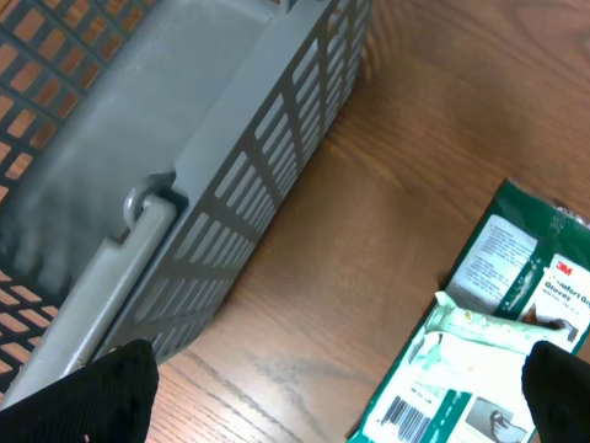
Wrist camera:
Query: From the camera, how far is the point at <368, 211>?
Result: The camera is 403 millimeters from the point at <368, 211>.
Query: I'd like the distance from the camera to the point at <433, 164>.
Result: It's about 404 millimeters away.
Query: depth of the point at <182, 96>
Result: 431 millimeters or so.
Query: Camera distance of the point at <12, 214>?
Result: Around 428 millimeters.
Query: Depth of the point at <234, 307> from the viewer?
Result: It's 401 millimeters away.
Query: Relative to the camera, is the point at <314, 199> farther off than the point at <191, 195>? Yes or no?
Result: yes
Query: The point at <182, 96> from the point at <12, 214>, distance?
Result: 206 millimeters
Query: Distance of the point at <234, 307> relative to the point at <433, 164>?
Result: Roughly 249 millimeters.
